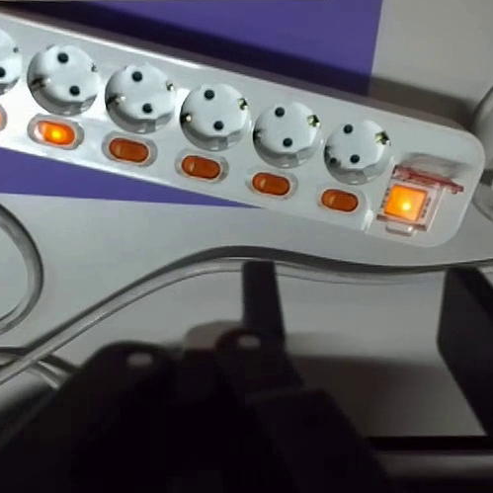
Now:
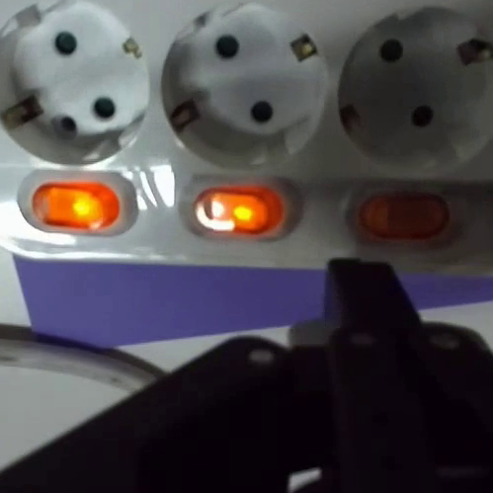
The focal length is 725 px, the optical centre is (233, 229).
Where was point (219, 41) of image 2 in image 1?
[59, 55]
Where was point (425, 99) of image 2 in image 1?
[149, 101]
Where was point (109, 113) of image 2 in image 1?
[1, 75]
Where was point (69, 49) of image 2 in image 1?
out of view
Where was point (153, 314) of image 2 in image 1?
[8, 178]
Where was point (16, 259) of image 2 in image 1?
out of view
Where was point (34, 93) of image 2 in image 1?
out of view
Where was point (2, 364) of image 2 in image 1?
out of view
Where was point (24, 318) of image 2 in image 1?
out of view
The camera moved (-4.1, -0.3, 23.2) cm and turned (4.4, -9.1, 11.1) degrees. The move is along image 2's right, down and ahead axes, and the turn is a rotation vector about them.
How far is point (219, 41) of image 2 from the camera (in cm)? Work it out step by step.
Match in image 1: (59, 55)
Lens distortion: small
Without the rotation = (59, 55) rotated by (-4.4, 9.1, -11.1) degrees = (155, 141)
Disparity in y = 141 − 41 = 100 px
Pixels from centre = 141 − 229 = -88 px
Depth = (focal length × move down − pixels from centre × move ahead) / disparity = (725 × (-0.3) − (-88) × 23.2) / 100 = (-217.5 − (-2041.6)) / 100 = 1824.1 / 100 = 18.2 cm
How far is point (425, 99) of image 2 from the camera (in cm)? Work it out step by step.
Match in image 1: (149, 101)
Lens distortion: small
Without the rotation = (149, 101) rotated by (-4.4, 9.1, -11.1) degrees = (247, 165)
Disparity in x = 247 − 425 = -178 px
Pixels from centre = 247 − 233 = 14 px
Depth = (focal length × move right − pixels from centre × move ahead) / disparity = (725 × (-4.1) − 14 × 23.2) / (-178) = (-2972.5 − 324.8) / (-178) = -3297.3 / (-178) = 18.5 cm
